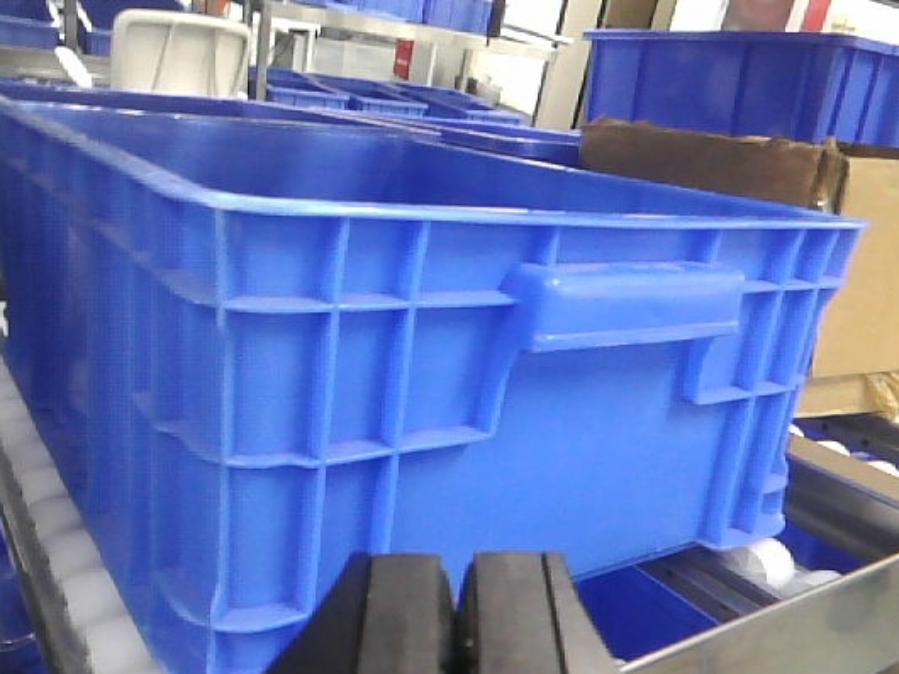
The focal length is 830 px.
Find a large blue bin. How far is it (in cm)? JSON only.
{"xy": [428, 325], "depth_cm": 27.3}
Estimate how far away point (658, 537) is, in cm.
39.5
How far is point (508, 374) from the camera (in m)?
0.291
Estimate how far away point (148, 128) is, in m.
0.591
